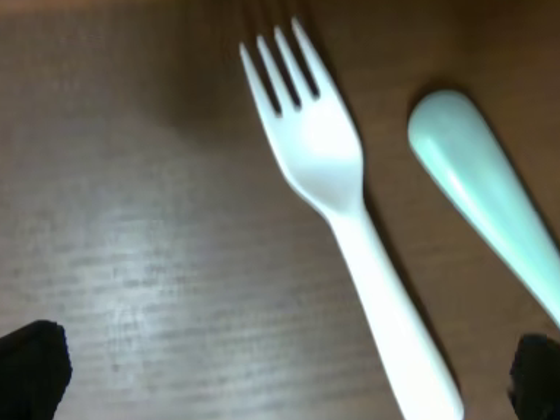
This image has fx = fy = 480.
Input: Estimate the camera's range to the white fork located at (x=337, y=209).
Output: 16 centimetres.
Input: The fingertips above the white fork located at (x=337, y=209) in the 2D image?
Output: No.
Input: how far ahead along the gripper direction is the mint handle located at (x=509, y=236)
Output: 7 centimetres.
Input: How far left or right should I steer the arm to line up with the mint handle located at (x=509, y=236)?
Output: 8 centimetres right.
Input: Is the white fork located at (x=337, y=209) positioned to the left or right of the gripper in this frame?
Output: Right.
